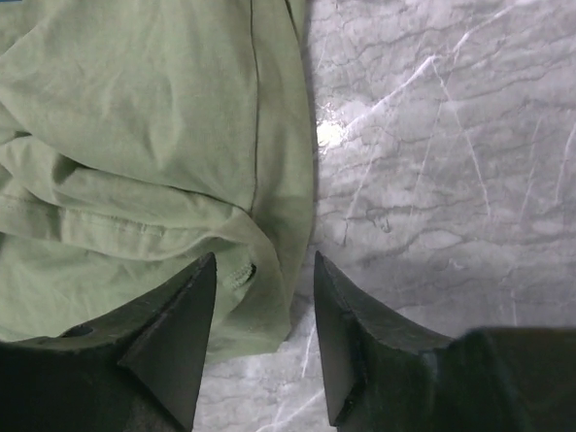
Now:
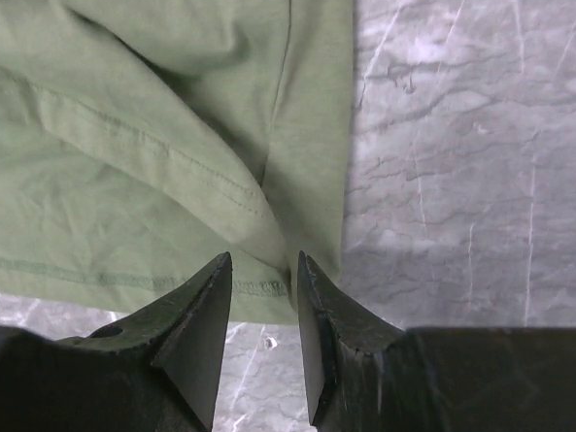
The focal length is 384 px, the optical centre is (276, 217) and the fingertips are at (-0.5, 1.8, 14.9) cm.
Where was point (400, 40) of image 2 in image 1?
[374, 187]
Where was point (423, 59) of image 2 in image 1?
[397, 203]
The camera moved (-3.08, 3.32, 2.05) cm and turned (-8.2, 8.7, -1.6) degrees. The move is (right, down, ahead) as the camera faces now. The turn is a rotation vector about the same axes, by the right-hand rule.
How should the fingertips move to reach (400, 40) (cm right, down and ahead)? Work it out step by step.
Same point in image 1: (374, 187)
Lens distortion: small
Without the rotation = (374, 187) rotated by (8.2, -8.7, 1.6) degrees = (317, 134)
Shift in y = 134 - 40 = 94 px
Pixels from centre = 134 - 217 = -83 px
Depth = (focal length * move down - pixels from centre * move ahead) / shift = (384 * 3.32 - (-83) * 2.05) / 94 = (1274.88 - (-170.15)) / 94 = 1445.03 / 94 = 15.4 cm
Right of the camera = (x - centre x) * depth / focal length = (400 - 276) * 15.4 / 384 = 5.0 cm
Down from the camera = (y - centre y) * depth / focal length = (40 - 217) * 15.4 / 384 = -7.1 cm
From the fingertips = (right, down, depth) - fingertips = (5.0, -7.1, 15.4) - (-0.5, 1.8, 14.9) = (5.5, -8.9, 0.5) cm
If I closed now, would that point be between the fingertips? no
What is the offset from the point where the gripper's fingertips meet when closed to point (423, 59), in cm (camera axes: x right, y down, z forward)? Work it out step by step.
Same point in image 1: (397, 203)
Lens distortion: small
Without the rotation = (397, 203) rotated by (8.2, -8.7, 1.6) degrees = (338, 151)
Shift in y = 151 - 59 = 92 px
Pixels from centre = 151 - 217 = -66 px
Depth = (focal length * move down - pixels from centre * move ahead) / shift = (384 * 3.32 - (-66) * 2.05) / 92 = (1274.88 - (-135.3)) / 92 = 1410.18 / 92 = 15.3 cm
Right of the camera = (x - centre x) * depth / focal length = (423 - 276) * 15.3 / 384 = 5.9 cm
Down from the camera = (y - centre y) * depth / focal length = (59 - 217) * 15.3 / 384 = -6.3 cm
From the fingertips = (right, down, depth) - fingertips = (5.9, -6.3, 15.3) - (-0.5, 1.8, 14.9) = (6.4, -8.1, 0.4) cm
If I closed now, would that point be between the fingertips? no
